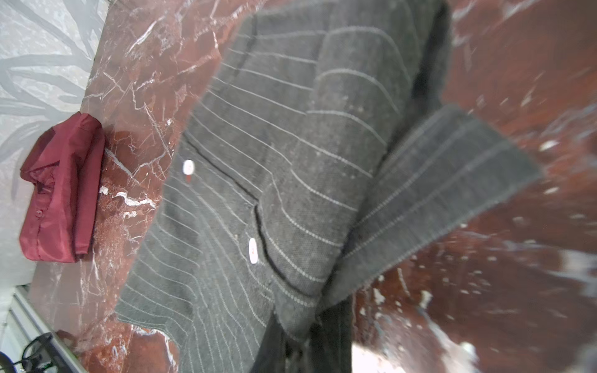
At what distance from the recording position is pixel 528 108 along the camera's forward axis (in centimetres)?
12.8

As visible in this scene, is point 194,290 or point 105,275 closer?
point 194,290

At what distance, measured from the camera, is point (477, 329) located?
0.121 meters

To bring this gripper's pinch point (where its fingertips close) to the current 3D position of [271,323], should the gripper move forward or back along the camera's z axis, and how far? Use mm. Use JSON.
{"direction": "back", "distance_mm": 18}

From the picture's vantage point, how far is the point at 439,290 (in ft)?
0.432

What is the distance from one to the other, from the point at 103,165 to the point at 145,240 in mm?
242

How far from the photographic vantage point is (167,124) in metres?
0.308

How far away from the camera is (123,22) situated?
459 mm

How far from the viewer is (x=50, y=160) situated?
386mm

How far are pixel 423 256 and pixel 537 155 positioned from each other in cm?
8.4

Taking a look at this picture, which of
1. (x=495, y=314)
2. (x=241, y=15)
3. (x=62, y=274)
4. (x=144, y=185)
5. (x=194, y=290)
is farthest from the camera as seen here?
(x=62, y=274)

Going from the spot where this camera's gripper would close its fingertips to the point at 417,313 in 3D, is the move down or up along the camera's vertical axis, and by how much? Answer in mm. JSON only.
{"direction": "down", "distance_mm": 25}

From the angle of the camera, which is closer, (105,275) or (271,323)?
(271,323)

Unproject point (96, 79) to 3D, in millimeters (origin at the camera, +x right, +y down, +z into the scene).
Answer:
(-444, -232, 478)

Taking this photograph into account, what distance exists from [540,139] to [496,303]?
9.3 cm

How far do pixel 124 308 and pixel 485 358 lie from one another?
0.327m

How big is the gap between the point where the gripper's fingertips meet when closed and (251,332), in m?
0.055

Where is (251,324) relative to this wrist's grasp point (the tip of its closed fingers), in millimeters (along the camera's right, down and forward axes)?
(-24, 30, 38)

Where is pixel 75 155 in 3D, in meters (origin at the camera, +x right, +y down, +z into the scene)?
(-0.359, -0.051, 0.349)

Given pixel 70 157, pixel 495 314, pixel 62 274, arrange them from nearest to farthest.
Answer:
pixel 495 314, pixel 70 157, pixel 62 274

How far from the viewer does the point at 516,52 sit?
0.135m

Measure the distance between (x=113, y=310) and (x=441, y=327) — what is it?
38.3 cm

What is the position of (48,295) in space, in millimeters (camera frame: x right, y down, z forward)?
(-460, 190, 397)

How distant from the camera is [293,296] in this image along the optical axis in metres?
0.078

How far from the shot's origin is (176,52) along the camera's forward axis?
0.333m

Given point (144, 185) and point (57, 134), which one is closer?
point (144, 185)

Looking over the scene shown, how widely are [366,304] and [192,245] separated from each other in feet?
0.524
